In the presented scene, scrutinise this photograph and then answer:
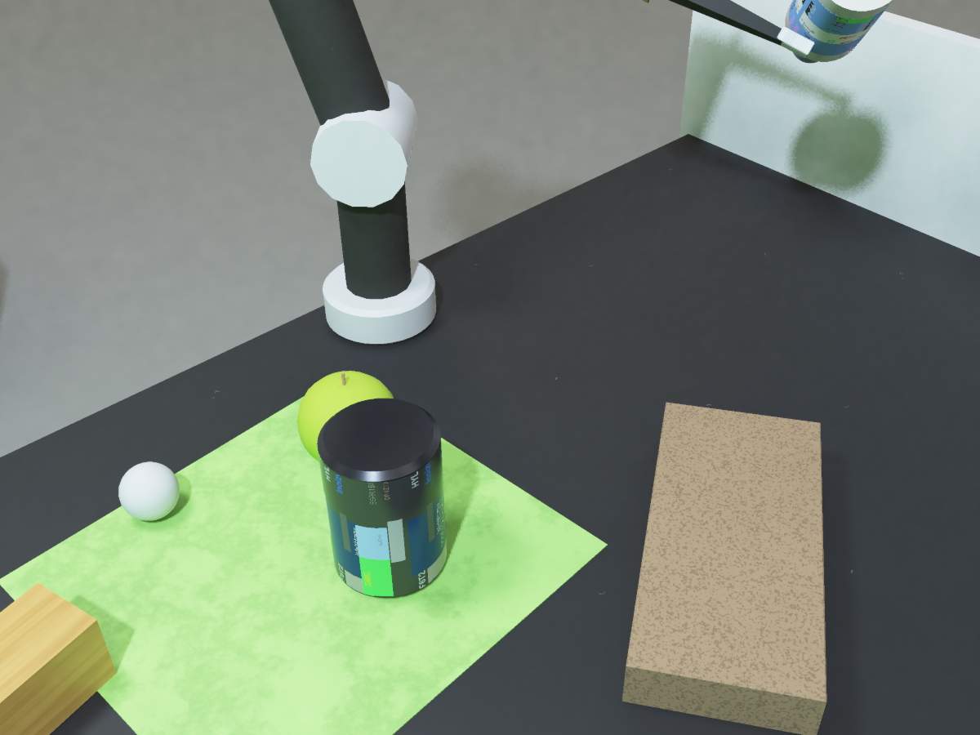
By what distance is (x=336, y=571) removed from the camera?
702 mm

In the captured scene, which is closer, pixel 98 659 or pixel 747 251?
pixel 98 659

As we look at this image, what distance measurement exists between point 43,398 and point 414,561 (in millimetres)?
1387

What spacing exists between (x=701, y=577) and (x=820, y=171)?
58.2 centimetres

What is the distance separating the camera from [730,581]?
648 mm

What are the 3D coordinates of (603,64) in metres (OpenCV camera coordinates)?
(0.314, -0.836, 2.964)

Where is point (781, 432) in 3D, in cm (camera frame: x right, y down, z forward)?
(20.5, 4.5, 75.3)

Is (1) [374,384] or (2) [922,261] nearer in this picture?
(1) [374,384]

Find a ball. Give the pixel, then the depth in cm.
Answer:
[149,491], 71.5 cm

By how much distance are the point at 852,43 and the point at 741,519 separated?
0.338 meters

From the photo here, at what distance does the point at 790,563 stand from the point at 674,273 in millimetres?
378

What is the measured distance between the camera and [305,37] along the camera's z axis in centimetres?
75.3

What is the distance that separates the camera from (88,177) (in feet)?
8.124

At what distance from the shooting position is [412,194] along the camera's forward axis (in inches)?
94.39

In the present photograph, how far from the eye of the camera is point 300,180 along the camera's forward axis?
8.060ft

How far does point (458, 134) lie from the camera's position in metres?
2.632

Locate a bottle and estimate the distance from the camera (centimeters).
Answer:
[833, 24], 70.4 centimeters

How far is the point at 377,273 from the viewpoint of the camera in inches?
34.31

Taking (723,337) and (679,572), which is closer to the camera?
(679,572)
